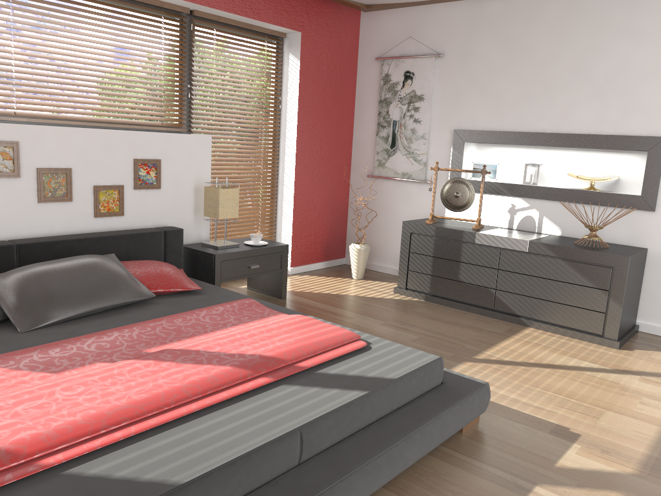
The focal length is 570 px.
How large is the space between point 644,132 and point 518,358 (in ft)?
6.19

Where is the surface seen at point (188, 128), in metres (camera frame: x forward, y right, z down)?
(4.38, -1.08, -0.92)

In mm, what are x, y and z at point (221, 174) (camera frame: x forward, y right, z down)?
(4736, -900, -606)

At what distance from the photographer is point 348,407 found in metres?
2.00

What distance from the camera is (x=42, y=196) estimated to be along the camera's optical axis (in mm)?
3319

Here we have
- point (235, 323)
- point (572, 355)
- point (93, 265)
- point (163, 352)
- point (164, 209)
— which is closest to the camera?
point (163, 352)

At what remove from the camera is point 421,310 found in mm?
4311

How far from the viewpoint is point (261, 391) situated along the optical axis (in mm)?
2055

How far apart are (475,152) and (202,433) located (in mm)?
3937

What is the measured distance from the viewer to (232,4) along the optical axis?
426cm

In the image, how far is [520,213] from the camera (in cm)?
460

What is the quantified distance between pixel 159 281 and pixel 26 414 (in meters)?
1.51

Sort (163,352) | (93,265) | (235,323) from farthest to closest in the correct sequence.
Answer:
(93,265) → (235,323) → (163,352)

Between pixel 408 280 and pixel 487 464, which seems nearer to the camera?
pixel 487 464

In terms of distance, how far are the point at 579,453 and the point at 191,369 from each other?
1.61 m

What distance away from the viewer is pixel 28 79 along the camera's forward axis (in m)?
3.42

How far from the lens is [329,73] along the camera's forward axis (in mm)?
5192

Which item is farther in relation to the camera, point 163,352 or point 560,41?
point 560,41

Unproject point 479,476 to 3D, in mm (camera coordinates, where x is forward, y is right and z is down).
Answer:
(2154, 560, 858)

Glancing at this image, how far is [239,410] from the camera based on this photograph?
6.23 ft

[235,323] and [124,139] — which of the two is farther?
[124,139]

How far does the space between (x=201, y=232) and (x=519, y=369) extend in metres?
2.41

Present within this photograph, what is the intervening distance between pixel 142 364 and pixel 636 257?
125 inches
